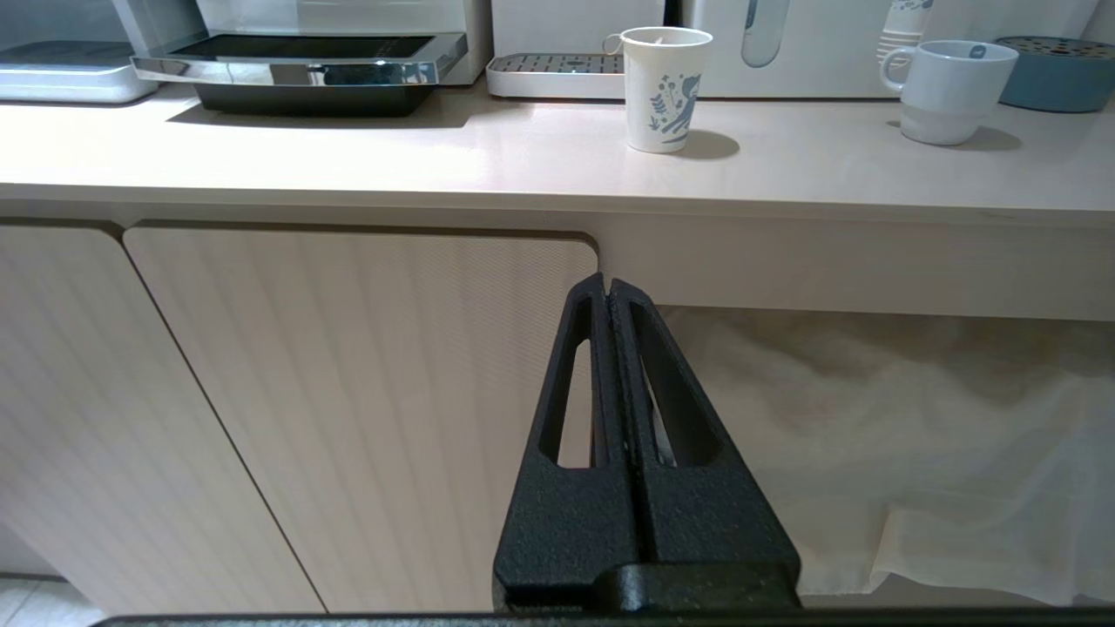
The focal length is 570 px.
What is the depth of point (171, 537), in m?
0.807
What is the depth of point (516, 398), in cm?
56.8
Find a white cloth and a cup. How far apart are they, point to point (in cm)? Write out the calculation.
White cloth: at (919, 425), depth ≈ 70.6 cm
Cup: at (950, 90), depth ≈ 48.5 cm
Difference in the image plane ≈ 35.1 cm
Depth difference = 70.6 − 48.5 = 22.1 cm
Straight-line distance = √(difference in the image plane² + depth difference²) = √(35.1² + 22.1²) = 41.5 cm
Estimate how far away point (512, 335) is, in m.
0.517
